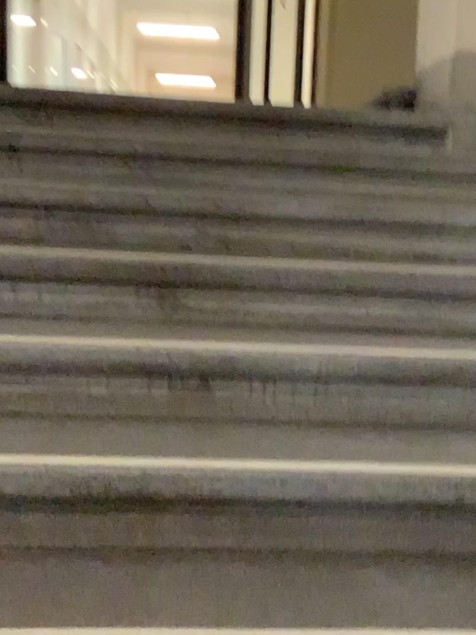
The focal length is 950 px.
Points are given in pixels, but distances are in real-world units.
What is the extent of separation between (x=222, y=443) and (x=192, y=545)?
0.21 m

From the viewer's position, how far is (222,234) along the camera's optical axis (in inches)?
94.3

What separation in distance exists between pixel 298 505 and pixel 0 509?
0.48 m

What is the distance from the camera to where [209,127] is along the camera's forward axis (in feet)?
9.00

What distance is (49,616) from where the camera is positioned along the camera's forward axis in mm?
1296

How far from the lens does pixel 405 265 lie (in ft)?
7.56

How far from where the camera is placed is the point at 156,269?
220 cm

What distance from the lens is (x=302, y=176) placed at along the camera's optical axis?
2.66 meters

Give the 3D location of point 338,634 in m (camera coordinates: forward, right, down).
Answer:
(1.25, 0.13, 0.42)

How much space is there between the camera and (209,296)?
2118mm

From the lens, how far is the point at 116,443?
1.65 metres

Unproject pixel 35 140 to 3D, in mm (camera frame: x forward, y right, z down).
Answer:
(2644, -546, -478)

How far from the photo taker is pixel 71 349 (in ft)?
6.08

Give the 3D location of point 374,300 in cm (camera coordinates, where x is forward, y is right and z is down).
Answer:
(216, 31, -4)
